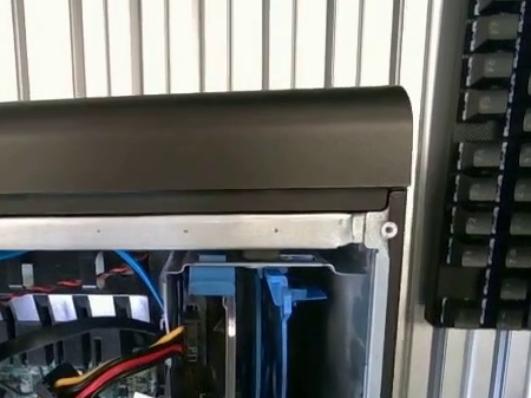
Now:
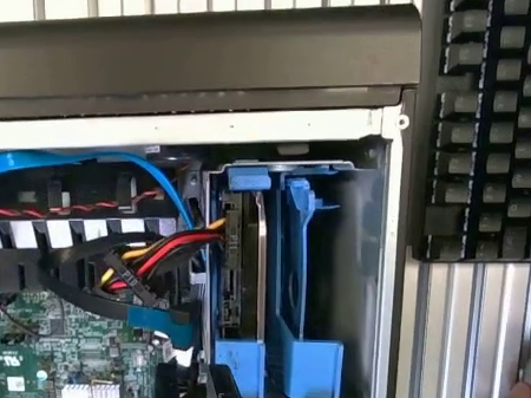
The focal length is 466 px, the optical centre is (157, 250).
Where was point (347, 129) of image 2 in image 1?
[323, 236]
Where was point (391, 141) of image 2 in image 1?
[375, 250]
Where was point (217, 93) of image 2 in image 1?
[171, 195]
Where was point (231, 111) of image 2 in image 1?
[187, 214]
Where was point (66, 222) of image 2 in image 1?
[30, 297]
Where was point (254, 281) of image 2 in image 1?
[221, 390]
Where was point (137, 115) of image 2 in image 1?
[79, 214]
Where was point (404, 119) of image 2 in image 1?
[391, 227]
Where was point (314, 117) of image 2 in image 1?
[283, 222]
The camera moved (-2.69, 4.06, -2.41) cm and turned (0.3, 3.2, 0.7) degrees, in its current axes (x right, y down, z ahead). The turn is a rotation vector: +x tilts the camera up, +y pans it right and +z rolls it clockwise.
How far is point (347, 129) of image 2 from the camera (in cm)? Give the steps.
In image 1: (323, 236)
Lens distortion: small
Corrected for the turn = (323, 236) rotated by (-0.3, -3.2, -0.7) degrees = (294, 237)
Parallax in y = 237 - 129 = 108 px
Pixels from centre = 237 - 250 = -13 px
Depth = (focal length * move down - pixels from centre * move ahead) / parallax = (466 * 4.06 - (-13) * (-2.41)) / 108 = (1891.96 - 31.33) / 108 = 1860.63 / 108 = 17.2 cm
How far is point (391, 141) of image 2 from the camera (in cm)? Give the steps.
In image 1: (375, 250)
Lens distortion: small
Corrected for the turn = (375, 250) rotated by (-0.3, -3.2, -0.7) degrees = (344, 250)
Parallax in y = 250 - 141 = 109 px
Pixels from centre = 250 - 250 = 0 px
Depth = (focal length * move down - pixels from centre * move ahead) / parallax = (466 * 4.06 - 0 * (-2.41)) / 109 = (1891.96 - 0) / 109 = 1891.96 / 109 = 17.4 cm
